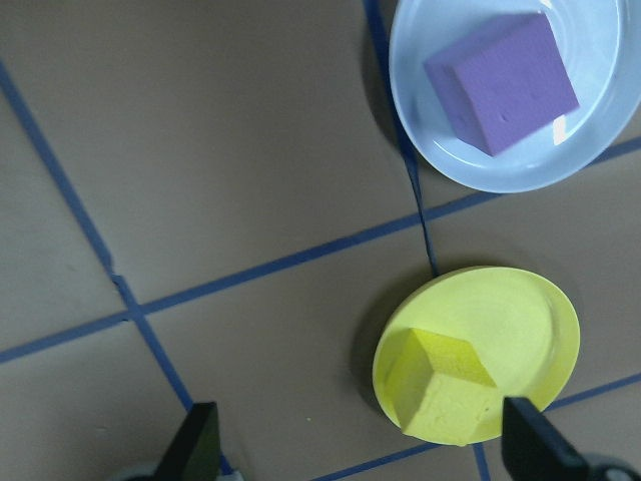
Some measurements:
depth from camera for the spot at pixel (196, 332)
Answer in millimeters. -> about 416 millimeters
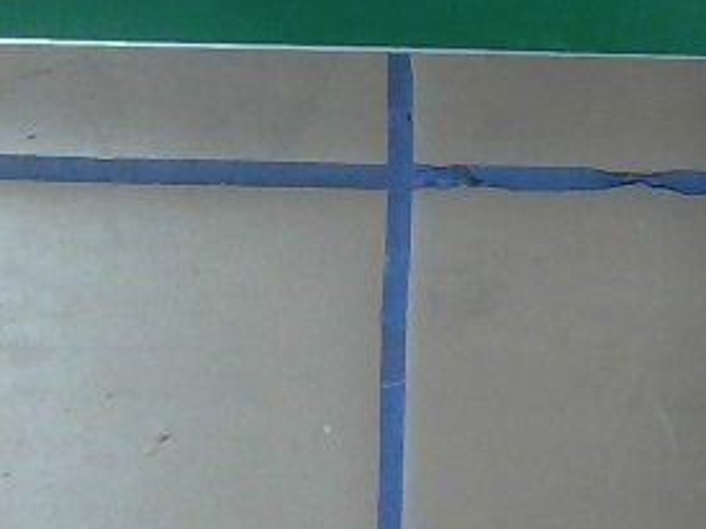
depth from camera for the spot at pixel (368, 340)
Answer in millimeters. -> about 490 millimeters
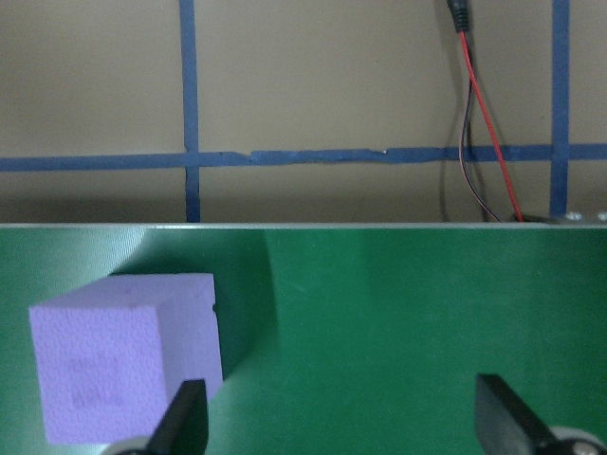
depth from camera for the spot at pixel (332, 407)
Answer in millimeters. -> about 226 millimeters
